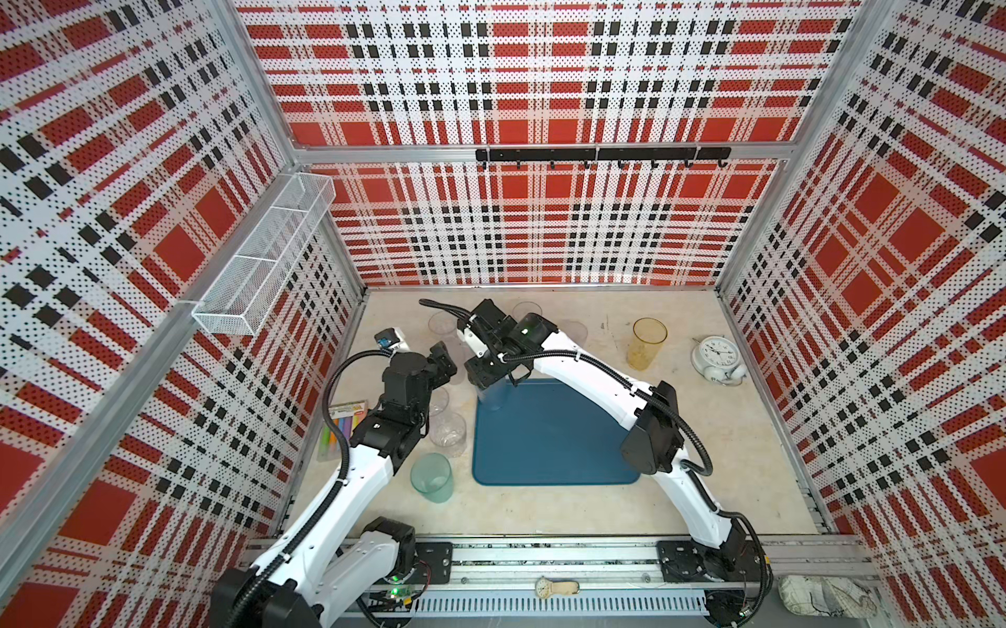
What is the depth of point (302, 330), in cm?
97.8
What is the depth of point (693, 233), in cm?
112.4
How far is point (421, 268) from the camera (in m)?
1.23
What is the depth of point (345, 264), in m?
1.15
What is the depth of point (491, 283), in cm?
128.4
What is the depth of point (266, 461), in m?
0.83
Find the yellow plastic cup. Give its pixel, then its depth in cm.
(647, 337), 93.3 cm
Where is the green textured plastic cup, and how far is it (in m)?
(432, 478), 0.849 m
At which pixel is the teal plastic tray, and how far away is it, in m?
(526, 432), 0.911 m
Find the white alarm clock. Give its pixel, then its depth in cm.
(716, 358), 100.9 cm
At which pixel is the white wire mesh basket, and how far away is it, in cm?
(249, 287), 71.5 cm
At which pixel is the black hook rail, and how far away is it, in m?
(515, 155), 0.897 m
